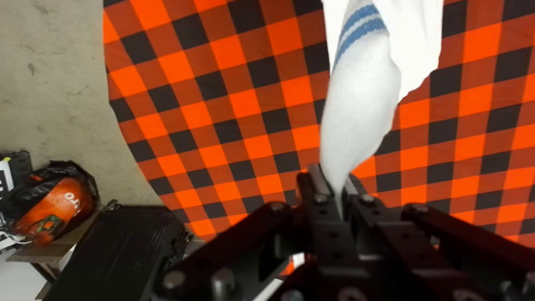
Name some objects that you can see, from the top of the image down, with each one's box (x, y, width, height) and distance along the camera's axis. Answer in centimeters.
1. orange black checkered tablecloth: [103, 0, 432, 247], 48.3 cm
2. black plastic bag: [0, 161, 99, 83], 143.9 cm
3. cardboard box: [6, 208, 94, 57], 148.5 cm

